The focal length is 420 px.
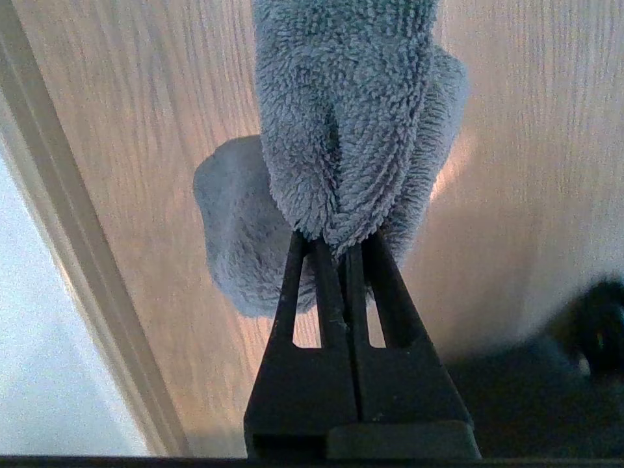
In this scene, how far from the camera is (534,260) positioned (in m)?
0.51

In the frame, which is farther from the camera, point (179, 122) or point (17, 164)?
point (179, 122)

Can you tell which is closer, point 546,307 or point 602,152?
point 602,152

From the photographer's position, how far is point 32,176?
36.8 centimetres

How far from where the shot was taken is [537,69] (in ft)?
1.30

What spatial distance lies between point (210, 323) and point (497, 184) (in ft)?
1.25

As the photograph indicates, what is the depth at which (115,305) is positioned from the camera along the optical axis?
0.49 m

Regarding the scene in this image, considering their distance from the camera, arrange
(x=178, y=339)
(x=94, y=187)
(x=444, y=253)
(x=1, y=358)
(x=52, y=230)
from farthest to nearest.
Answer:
1. (x=178, y=339)
2. (x=444, y=253)
3. (x=94, y=187)
4. (x=52, y=230)
5. (x=1, y=358)

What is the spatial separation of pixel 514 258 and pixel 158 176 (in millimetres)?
413

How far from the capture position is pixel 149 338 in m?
0.56

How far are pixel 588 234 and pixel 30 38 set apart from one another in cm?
59.8

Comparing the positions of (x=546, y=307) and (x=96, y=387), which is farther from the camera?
(x=546, y=307)

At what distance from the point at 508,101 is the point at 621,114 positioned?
0.367ft

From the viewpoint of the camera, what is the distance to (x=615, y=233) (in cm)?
48.8

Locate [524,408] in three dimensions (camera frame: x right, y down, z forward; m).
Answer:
(0.197, 0.162, 0.395)

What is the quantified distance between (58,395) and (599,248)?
609 millimetres

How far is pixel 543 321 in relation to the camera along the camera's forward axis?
0.56 m

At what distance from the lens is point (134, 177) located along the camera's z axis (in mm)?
439

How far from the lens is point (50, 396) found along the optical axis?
0.40 meters

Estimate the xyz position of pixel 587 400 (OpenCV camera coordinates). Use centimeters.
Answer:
(22.6, 13.7, 35.3)

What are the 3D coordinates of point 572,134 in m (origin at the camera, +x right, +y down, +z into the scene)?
(0.257, -0.099, 0.427)

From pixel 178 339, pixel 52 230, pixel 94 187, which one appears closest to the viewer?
pixel 52 230

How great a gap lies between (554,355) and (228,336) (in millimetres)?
386
